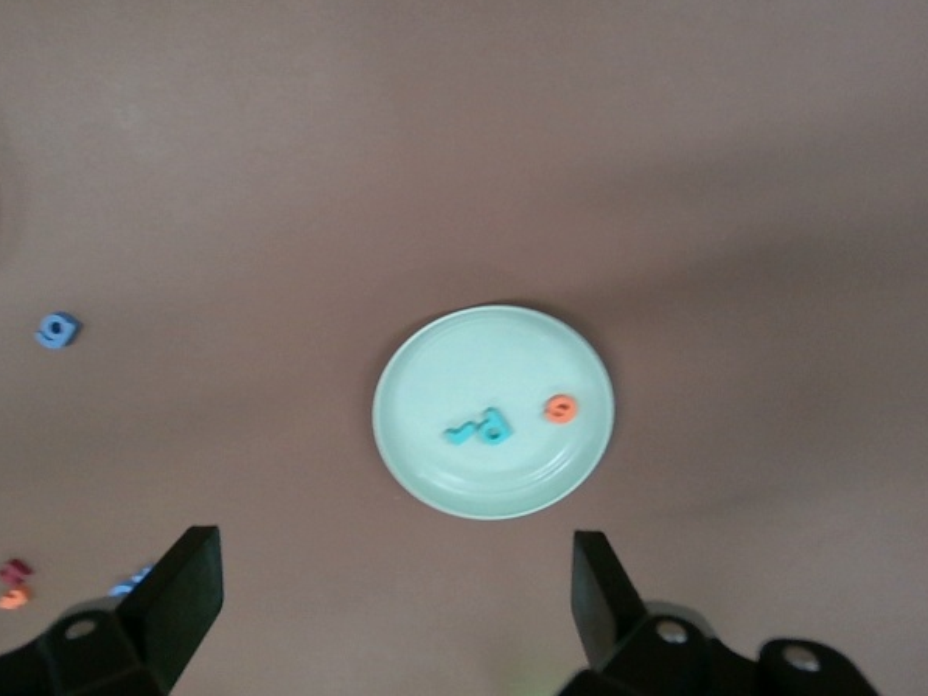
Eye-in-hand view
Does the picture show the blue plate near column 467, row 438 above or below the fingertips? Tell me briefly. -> In the picture, the blue plate near column 467, row 438 is above the fingertips.
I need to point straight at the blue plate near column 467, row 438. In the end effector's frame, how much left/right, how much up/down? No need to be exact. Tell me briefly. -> Move 1 inch to the right and 3 inches down.
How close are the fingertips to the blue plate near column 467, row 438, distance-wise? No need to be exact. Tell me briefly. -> Roughly 15 inches.
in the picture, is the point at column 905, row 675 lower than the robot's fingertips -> Yes.
